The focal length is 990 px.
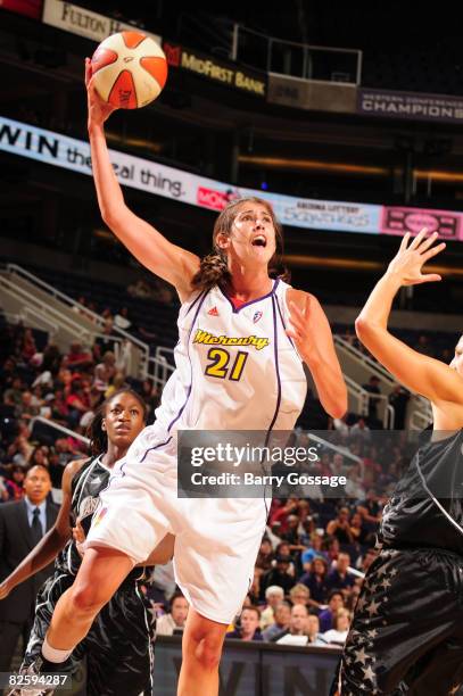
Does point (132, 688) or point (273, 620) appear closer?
point (132, 688)

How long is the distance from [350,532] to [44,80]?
1372cm

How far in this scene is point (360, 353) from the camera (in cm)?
2159

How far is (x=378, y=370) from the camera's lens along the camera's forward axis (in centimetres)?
2181

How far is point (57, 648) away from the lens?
13.5 feet

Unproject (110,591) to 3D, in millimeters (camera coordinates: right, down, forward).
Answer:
(-474, 959, 3902)

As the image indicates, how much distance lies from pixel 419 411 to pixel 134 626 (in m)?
16.2

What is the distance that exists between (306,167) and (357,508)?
49.3 ft

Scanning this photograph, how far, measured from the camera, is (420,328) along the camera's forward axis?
79.1 ft

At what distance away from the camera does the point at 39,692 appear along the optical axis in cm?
429

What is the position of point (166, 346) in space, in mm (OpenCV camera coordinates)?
(-1298, -34, 19875)

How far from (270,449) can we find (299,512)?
9.08m

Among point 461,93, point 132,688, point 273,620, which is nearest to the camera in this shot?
point 132,688

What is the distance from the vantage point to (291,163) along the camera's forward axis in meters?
26.8

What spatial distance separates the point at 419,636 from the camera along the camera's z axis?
3.87 meters

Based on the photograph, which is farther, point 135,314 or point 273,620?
point 135,314

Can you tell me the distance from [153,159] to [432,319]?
314 inches

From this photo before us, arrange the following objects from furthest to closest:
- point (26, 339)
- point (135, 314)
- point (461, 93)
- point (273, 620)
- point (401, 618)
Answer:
point (461, 93) > point (135, 314) > point (26, 339) > point (273, 620) > point (401, 618)

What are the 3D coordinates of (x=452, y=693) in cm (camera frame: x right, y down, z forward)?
(90, 141, 407)

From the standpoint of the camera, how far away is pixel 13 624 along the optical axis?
7461 mm

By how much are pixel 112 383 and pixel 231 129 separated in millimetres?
11486

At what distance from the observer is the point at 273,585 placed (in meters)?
10.5

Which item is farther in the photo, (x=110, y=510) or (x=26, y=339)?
(x=26, y=339)
